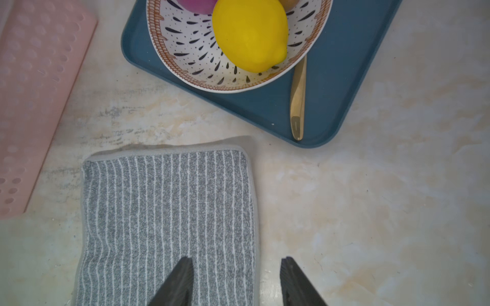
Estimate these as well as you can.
- Need the left-right offset of the blue tray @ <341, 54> wrt the fingertips. Answer in cm.
- Right by 11.4 cm
- Along the viewing direction, how far away is the patterned bowl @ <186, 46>? Answer in cm.
- 21.5 cm
- Going 8 cm along the direction the fingers point: short of the blue tray still?
- Yes
- What is the depth gap between the gripper fingertips and the yellow fruit @ <249, 22>, along the approach direction only? Answer in cm.
- 12.7 cm
- I need to center on the gold knife. Shift left or right?
- Right
